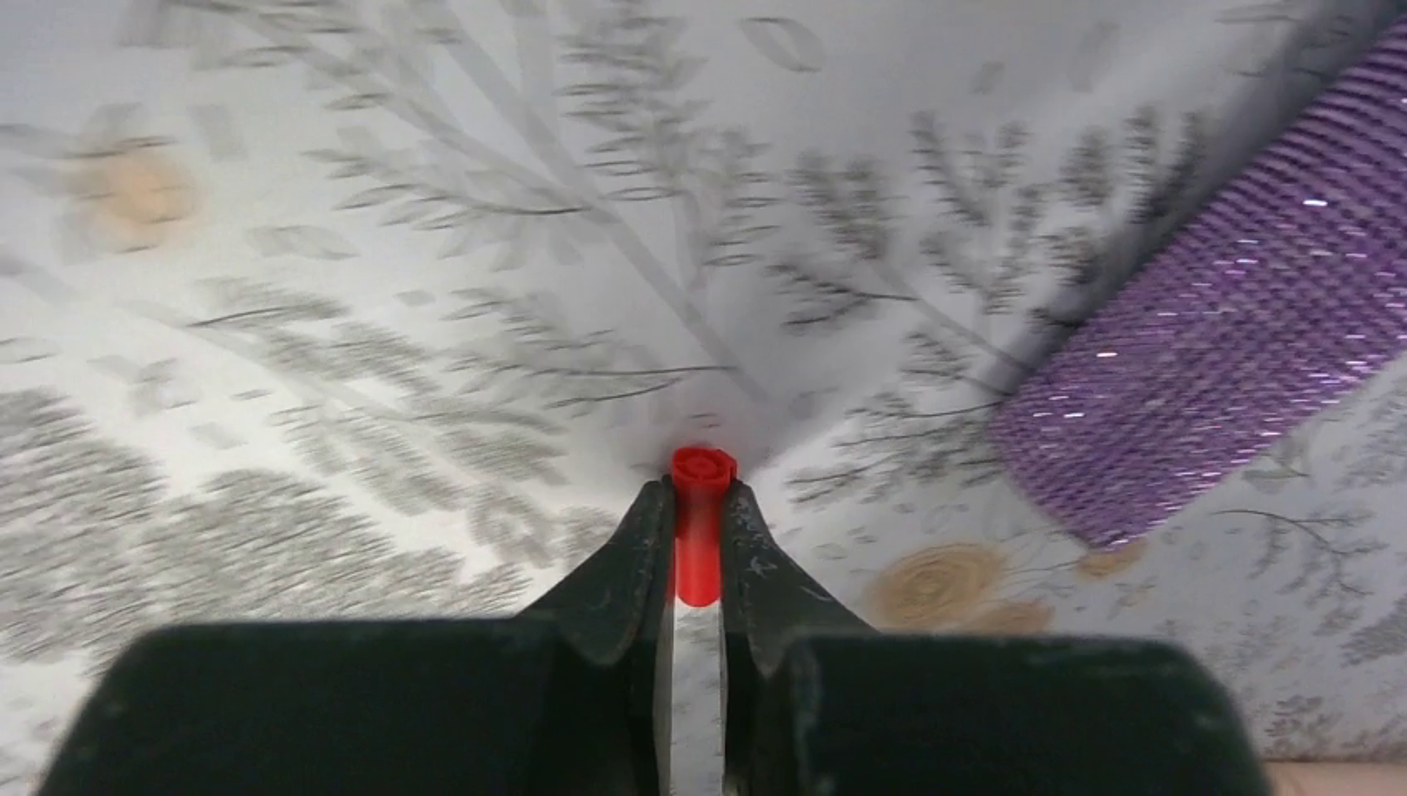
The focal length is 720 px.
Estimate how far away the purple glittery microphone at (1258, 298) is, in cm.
11.4
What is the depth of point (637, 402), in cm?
13.8
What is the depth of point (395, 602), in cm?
16.1
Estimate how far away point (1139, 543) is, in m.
0.204
